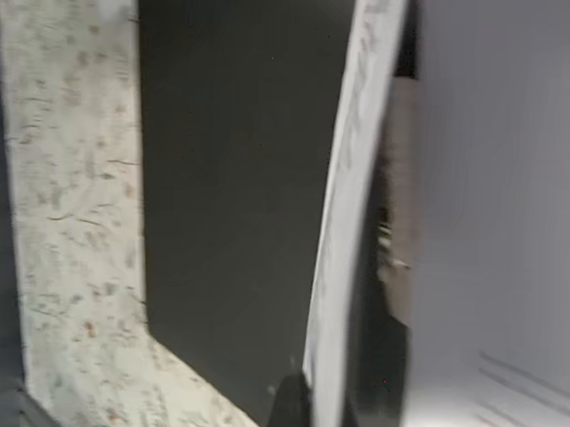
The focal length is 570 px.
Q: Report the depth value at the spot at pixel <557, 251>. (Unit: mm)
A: The depth is 203 millimetres.
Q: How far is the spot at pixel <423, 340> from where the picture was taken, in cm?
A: It's about 26.2 centimetres away.
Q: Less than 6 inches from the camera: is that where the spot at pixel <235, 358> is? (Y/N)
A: N
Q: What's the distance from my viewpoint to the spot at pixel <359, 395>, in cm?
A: It's 30.2 centimetres away.
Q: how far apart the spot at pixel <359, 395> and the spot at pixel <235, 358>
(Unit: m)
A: Around 0.112 metres, point to point.
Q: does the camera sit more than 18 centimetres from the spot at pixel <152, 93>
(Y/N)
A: Y
